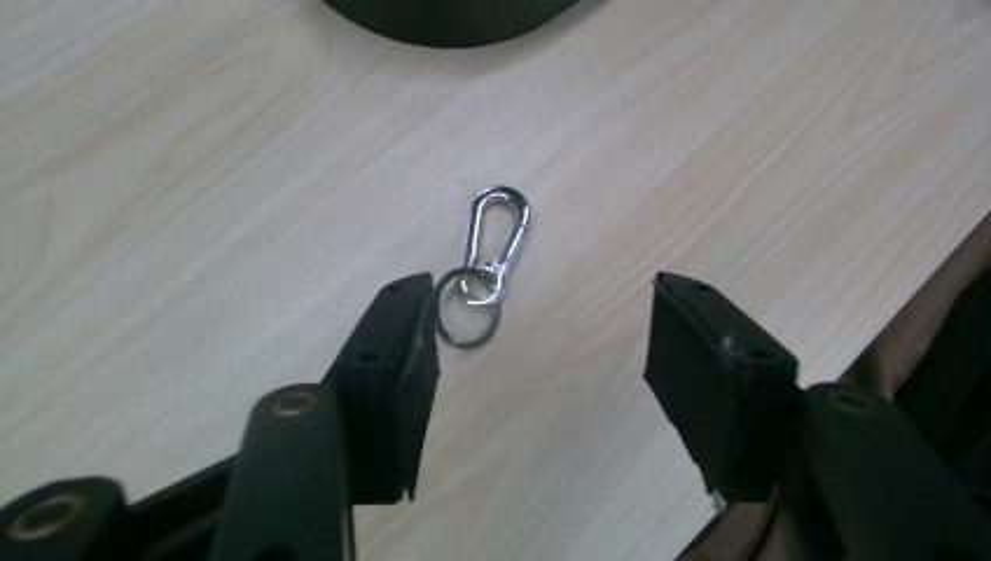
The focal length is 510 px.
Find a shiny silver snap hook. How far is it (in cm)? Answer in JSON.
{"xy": [501, 195], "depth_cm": 20.0}
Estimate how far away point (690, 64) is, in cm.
22.0
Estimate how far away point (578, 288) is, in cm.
20.0
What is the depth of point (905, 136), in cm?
22.6
